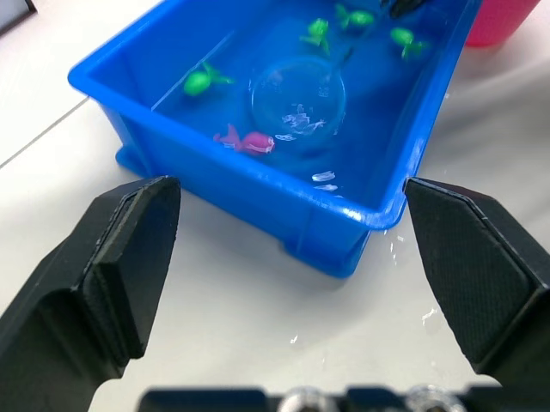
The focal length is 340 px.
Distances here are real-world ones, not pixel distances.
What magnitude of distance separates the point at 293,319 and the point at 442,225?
0.502 feet

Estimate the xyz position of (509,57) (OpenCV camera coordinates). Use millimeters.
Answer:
(239, -148, 337)

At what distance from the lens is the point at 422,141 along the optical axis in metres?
0.181

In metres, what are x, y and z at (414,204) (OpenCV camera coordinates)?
(0.039, 0.000, 0.093)

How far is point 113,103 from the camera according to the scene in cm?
18.5

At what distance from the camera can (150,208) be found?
7.2 cm

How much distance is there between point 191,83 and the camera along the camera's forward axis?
25.7 centimetres

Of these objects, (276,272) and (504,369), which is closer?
(504,369)

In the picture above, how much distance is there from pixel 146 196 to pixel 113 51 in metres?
0.173

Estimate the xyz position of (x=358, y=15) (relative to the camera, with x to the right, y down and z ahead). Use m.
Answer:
(0.080, -0.176, 0.314)

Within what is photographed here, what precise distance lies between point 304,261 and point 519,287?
174 mm

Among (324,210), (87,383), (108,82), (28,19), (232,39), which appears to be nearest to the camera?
(87,383)

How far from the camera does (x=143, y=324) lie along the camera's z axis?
6.9 cm

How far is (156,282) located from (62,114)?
289mm

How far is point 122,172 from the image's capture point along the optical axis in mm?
260

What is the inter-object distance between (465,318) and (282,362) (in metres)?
0.154

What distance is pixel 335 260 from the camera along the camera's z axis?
0.708ft

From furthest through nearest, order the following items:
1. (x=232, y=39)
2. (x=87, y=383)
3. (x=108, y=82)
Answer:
1. (x=232, y=39)
2. (x=108, y=82)
3. (x=87, y=383)

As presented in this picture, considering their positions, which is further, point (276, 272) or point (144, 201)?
point (276, 272)

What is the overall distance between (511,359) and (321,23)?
1.029 feet

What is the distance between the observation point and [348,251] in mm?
203

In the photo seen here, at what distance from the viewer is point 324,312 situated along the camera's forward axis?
0.215 metres

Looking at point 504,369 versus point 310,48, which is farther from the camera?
point 310,48
